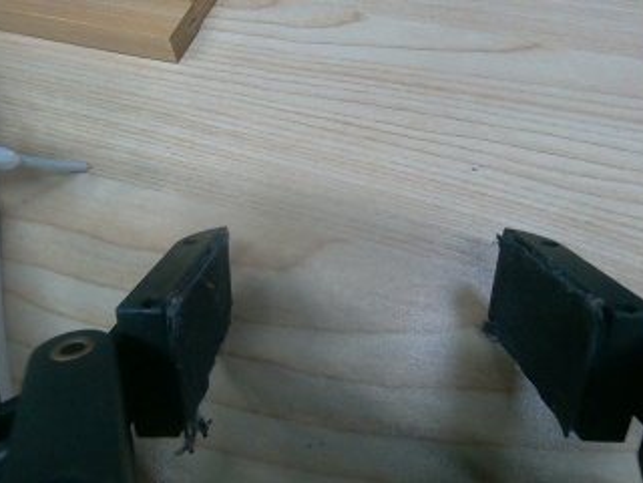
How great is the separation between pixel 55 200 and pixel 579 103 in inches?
6.45

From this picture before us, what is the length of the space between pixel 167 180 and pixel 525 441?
112 millimetres

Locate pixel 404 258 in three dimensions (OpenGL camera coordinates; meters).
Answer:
(0.022, -0.004, -0.114)

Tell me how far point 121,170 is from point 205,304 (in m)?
0.071

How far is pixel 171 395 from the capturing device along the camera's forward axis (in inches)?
2.64

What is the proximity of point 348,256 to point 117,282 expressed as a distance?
0.060 meters

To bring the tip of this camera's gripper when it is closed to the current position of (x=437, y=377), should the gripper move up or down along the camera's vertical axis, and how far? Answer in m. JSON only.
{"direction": "down", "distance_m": 0.024}

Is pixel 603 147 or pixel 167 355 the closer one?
pixel 167 355

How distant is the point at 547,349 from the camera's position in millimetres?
73

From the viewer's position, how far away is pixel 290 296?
10.9 centimetres

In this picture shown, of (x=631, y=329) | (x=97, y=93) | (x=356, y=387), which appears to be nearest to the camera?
(x=631, y=329)

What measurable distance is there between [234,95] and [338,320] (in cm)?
8.4

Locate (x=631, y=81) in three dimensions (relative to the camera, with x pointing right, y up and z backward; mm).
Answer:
(104, 54, -146)

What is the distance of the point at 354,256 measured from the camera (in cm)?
11.4

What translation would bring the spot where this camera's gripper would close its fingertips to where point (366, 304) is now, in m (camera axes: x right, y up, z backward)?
(0.003, -0.009, 0.005)

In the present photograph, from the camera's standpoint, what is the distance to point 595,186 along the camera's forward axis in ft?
0.409

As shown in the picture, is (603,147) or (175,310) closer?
(175,310)

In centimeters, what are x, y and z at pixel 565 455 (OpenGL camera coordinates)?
(5.1, -4.5, -9.1)

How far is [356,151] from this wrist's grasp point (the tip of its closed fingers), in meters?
0.039

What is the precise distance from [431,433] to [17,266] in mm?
110

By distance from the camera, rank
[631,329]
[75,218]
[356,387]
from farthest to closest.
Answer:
[75,218] → [356,387] → [631,329]

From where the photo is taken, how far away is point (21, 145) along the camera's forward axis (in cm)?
13.3

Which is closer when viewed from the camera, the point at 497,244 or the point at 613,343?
the point at 613,343

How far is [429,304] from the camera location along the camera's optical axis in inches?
4.24

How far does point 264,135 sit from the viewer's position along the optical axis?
135 millimetres

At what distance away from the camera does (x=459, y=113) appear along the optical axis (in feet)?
0.456

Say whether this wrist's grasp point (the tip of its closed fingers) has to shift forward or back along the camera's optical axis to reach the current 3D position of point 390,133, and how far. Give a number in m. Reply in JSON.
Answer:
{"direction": "forward", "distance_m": 0.022}
